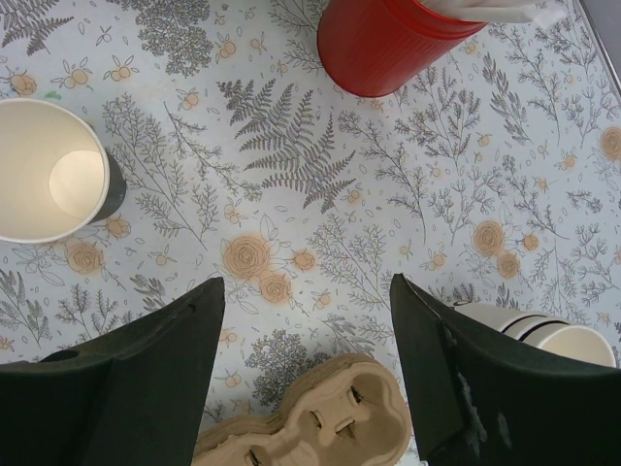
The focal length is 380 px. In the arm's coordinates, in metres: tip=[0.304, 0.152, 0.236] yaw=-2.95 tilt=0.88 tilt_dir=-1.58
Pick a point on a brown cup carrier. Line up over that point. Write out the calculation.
Brown cup carrier: pixel (343, 413)
Going straight down, the gripper lands at: (257, 254)
Error right in the picture ≈ 0.080 m
Error up in the picture ≈ -0.152 m
Picture right, in the arm's axes = (cos(yaw), sin(yaw)) = (cos(-2.95), sin(-2.95)) = (-0.982, -0.190)
Picture up, in the arm's axes = (-sin(yaw), cos(yaw)) = (0.190, -0.982)
Move = error right · picture right + error up · picture up = 0.080 · (-0.982, -0.190) + (-0.152) · (0.190, -0.982) = (-0.107, 0.134) m
Goal = tip + move = (0.304, 0.152) + (-0.107, 0.134) = (0.197, 0.286) m
Distance to move = √((-0.107)² + 0.134²) = 0.171 m
Already lined up (within 0.02 m)? 0.171 ≥ 0.02, so no
